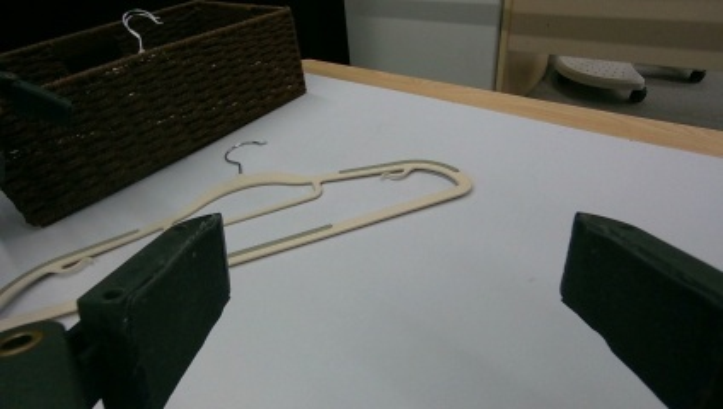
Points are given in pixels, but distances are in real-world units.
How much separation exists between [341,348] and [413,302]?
57mm

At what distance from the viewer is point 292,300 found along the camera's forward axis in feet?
0.880

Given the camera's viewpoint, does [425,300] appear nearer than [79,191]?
Yes

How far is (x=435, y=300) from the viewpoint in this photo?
9.96 inches

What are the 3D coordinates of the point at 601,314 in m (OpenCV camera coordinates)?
(0.054, 0.025, 0.083)

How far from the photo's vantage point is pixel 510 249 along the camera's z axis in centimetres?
27.9

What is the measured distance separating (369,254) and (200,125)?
0.293 m

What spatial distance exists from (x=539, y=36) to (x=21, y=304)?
5.006 feet

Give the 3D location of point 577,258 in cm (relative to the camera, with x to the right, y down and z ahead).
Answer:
(5.2, 1.3, 8.8)

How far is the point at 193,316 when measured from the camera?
0.076m

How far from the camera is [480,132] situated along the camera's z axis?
416 mm

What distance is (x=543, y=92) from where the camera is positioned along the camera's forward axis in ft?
5.775

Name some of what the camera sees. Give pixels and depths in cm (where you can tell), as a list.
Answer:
- brown wicker basket [154, 109]: 41.1 cm
- cream hanger [282, 208]

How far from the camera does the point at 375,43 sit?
1617 mm

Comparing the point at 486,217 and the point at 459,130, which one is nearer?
the point at 486,217

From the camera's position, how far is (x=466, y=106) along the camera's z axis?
18.46 inches

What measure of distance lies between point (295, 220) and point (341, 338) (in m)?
0.130

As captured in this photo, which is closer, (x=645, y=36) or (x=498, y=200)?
(x=498, y=200)
